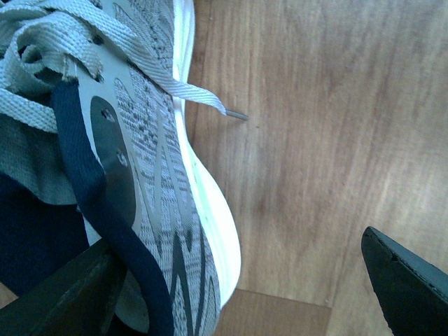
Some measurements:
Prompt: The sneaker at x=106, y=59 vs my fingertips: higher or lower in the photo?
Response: Higher

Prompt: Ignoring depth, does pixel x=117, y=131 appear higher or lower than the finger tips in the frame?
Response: Higher

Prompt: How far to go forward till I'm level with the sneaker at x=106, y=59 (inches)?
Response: 0.7 inches

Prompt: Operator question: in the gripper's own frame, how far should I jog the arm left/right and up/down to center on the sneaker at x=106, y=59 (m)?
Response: Left 0.045 metres and up 0.057 metres

